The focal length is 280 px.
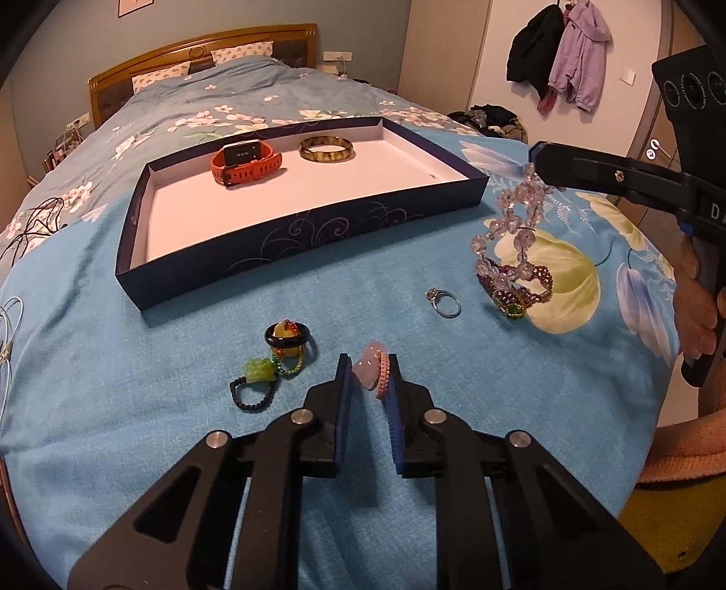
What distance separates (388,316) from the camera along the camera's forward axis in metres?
0.152

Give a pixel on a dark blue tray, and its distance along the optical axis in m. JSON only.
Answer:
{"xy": [318, 236], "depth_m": 0.174}

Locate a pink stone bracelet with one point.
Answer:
[373, 370]

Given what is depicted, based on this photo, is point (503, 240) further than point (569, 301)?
Yes

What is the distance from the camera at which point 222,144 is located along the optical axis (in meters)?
0.242

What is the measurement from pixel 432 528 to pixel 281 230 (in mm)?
171

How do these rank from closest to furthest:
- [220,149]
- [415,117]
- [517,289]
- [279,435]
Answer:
1. [279,435]
2. [517,289]
3. [220,149]
4. [415,117]

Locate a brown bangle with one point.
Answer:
(327, 150)

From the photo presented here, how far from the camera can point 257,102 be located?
777 millimetres

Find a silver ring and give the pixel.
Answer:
(445, 302)

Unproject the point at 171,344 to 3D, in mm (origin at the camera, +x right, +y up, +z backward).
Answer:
(-105, -28, -123)

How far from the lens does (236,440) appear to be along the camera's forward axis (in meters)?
0.068

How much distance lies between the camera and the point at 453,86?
1630 millimetres

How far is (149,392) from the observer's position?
0.338 feet

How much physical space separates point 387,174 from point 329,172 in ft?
0.189

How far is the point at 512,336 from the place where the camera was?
0.152 m

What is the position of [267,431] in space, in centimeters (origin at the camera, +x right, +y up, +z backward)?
(-2.9, -4.0, -7.0)

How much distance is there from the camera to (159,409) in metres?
0.099

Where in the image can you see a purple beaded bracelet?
(517, 286)

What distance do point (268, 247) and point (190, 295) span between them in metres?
0.058

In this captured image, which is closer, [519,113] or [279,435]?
[279,435]

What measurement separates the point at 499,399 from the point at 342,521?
0.314 feet

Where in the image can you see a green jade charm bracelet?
(257, 379)
